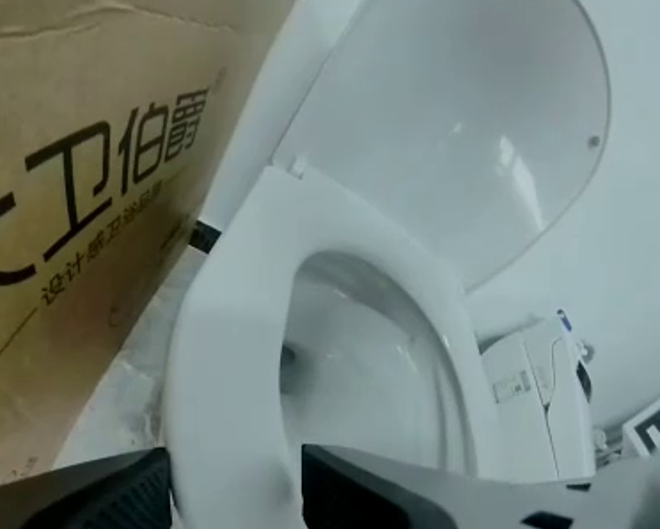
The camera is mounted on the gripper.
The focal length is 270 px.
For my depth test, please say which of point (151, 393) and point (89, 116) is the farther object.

point (151, 393)

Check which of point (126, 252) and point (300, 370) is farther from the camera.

point (300, 370)

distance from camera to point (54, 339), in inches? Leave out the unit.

5.5

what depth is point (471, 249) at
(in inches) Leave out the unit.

15.7

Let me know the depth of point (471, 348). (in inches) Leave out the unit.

14.0

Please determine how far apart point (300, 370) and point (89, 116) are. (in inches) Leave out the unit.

17.3

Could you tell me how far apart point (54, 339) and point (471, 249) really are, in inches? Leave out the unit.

20.1

